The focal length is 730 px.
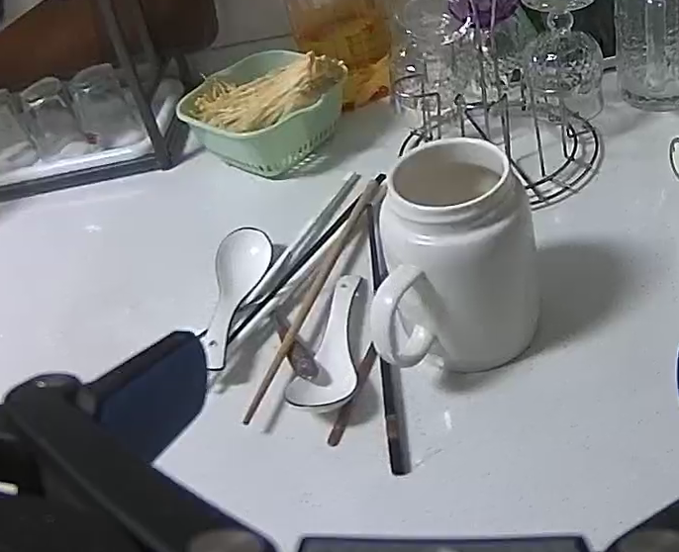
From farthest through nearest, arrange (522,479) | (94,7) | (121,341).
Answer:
(94,7)
(121,341)
(522,479)

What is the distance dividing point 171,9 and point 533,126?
37.6 centimetres

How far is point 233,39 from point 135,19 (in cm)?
14.4

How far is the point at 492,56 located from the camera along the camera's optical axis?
56.5cm

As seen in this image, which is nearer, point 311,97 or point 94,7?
point 311,97

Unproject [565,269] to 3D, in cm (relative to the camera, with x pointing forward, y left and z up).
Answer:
(49.3, -15.6, 0.3)

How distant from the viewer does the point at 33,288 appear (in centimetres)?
61.7

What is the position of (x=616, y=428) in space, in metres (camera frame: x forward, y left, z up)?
(0.390, -0.153, -0.091)

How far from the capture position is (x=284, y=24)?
78.2 centimetres

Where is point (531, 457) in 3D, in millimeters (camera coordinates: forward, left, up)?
(393, -103, -104)

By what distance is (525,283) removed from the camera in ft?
1.366

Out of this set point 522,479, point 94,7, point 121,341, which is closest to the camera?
point 522,479

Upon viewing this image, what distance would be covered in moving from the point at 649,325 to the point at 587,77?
22.0cm

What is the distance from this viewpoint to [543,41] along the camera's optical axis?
55.4 centimetres

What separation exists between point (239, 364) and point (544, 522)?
231 millimetres

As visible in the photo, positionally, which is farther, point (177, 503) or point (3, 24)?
point (3, 24)

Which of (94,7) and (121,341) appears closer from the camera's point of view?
(121,341)

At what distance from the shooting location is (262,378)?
0.471 meters

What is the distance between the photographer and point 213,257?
594 millimetres

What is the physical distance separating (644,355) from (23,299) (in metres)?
0.499

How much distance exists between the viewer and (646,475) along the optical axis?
14.28 inches

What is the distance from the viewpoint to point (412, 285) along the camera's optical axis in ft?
1.287

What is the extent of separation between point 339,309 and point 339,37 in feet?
1.001
